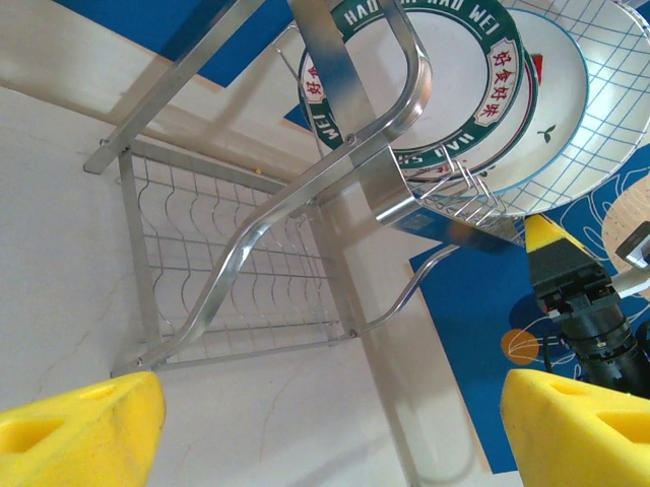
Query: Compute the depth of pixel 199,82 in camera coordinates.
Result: Its depth is about 56.3 cm.
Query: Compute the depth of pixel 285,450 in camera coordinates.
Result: Its depth is about 53.7 cm.
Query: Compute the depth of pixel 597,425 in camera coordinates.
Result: Its depth is about 6.5 cm.
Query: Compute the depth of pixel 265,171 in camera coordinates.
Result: Its depth is about 81.6 cm.
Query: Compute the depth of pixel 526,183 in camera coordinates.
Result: Its depth is about 38.4 cm.
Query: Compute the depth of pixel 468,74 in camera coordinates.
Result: Its depth is about 31.8 cm.
